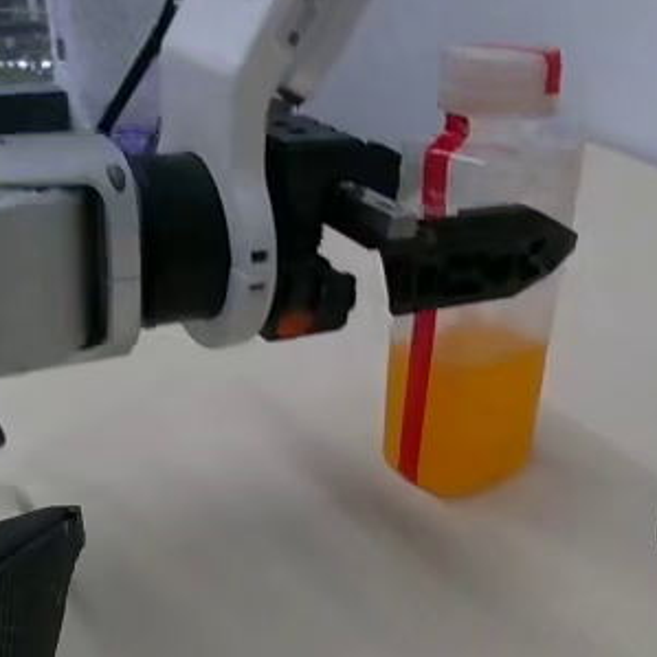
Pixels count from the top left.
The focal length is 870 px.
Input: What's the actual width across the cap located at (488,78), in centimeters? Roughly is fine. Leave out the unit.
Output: 2
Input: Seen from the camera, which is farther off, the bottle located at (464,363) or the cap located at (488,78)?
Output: bottle
